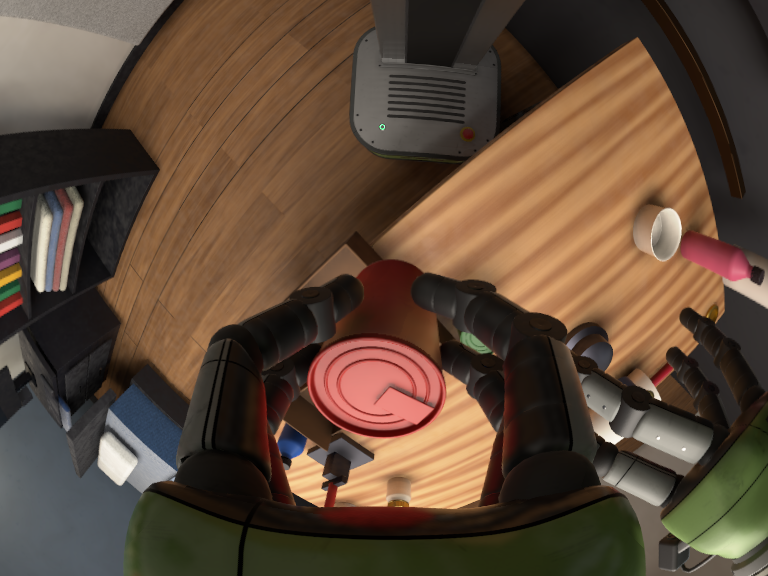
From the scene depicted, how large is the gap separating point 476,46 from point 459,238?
53.8 cm

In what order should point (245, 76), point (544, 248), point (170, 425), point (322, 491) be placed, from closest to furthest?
1. point (544, 248)
2. point (322, 491)
3. point (245, 76)
4. point (170, 425)

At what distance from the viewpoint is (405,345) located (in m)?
0.11

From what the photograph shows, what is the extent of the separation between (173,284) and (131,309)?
0.53 meters

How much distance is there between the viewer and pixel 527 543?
0.071ft

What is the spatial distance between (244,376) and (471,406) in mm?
531

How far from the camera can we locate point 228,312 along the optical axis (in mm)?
1328

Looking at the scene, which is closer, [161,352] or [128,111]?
[128,111]

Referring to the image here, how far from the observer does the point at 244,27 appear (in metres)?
0.82

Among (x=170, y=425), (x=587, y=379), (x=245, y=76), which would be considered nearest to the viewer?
(x=587, y=379)

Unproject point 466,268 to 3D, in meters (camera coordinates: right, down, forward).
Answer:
(0.120, -0.028, 0.413)

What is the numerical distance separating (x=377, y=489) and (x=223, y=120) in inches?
57.76

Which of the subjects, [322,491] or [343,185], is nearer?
[322,491]

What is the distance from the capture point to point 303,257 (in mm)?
1200

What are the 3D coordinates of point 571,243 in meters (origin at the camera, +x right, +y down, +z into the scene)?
(0.291, -0.069, 0.386)

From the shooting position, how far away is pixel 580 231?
37.7 cm

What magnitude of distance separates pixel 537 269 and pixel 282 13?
1.38m

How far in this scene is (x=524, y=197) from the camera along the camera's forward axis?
368 mm

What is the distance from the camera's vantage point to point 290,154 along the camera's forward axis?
104.3 cm

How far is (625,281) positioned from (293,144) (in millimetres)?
1156

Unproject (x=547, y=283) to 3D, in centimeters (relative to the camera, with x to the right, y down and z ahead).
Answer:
(25.8, -0.7, 41.2)

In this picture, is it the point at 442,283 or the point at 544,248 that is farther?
the point at 544,248

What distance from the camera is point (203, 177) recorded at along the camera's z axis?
108.5 centimetres
